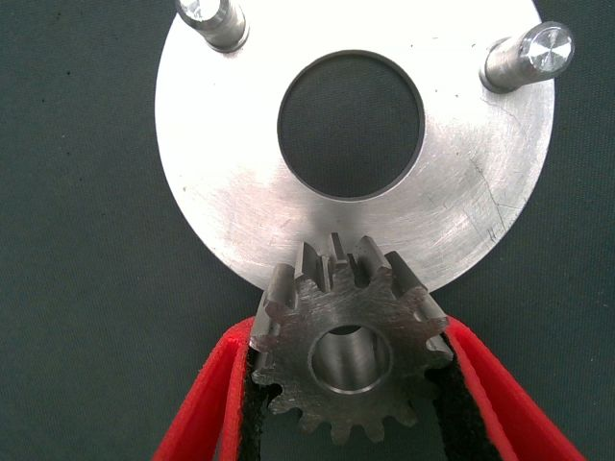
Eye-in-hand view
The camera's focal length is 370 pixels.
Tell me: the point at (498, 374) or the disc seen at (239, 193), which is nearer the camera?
point at (498, 374)

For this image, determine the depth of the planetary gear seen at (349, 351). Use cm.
8.5

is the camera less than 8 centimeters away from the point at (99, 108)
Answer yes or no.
No

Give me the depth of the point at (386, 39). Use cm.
12.1

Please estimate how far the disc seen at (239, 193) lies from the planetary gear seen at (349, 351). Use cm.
7.5

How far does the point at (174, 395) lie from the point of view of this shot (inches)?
6.5

